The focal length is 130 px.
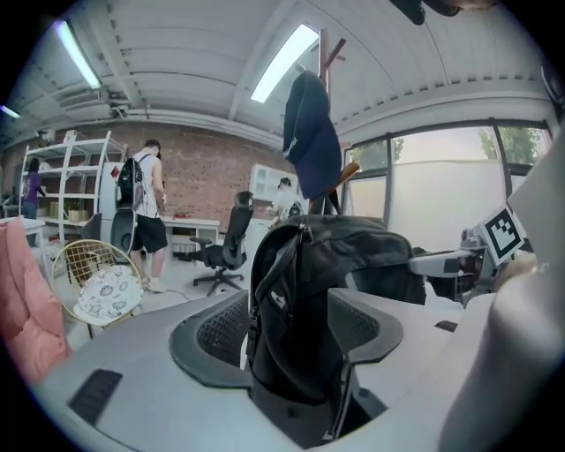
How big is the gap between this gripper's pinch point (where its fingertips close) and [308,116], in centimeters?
24.8

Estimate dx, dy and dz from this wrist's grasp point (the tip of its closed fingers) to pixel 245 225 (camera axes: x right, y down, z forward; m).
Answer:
(-0.454, -0.055, 1.375)

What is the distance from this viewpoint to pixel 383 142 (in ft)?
5.698

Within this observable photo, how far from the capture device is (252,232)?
2179mm

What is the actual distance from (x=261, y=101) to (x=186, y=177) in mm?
1774

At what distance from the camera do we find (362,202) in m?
2.214

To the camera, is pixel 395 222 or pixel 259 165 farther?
pixel 259 165

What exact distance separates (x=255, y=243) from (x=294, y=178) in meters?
1.661

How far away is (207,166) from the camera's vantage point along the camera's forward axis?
7.137 ft

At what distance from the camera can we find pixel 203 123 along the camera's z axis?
5.893ft

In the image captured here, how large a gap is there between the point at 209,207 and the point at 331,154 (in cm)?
259.8

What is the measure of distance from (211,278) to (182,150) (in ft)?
7.501

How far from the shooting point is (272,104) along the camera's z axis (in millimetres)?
1801

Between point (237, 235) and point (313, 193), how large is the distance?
4.156 feet

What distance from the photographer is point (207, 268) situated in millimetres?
1894

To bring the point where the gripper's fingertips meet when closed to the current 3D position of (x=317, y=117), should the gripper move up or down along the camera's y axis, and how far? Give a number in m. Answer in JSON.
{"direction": "up", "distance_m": 0.228}

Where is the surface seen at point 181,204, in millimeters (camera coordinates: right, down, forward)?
(-1856, -384, 2029)

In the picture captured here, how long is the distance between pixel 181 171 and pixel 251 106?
169.5 centimetres

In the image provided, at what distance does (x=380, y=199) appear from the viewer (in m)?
1.903

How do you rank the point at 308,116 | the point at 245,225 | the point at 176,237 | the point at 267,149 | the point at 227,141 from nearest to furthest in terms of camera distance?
the point at 308,116 < the point at 245,225 < the point at 176,237 < the point at 227,141 < the point at 267,149

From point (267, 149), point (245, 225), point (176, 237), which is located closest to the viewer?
point (245, 225)

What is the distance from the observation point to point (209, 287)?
140.5cm

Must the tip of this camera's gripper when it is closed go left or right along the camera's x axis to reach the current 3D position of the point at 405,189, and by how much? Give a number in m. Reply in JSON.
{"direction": "right", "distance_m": 1.763}

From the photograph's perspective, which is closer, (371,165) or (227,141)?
(371,165)

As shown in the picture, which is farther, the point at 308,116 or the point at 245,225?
the point at 245,225

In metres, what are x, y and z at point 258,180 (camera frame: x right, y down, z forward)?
(-0.509, -0.860, 2.434)

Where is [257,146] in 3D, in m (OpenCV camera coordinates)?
(-0.596, -1.699, 2.601)
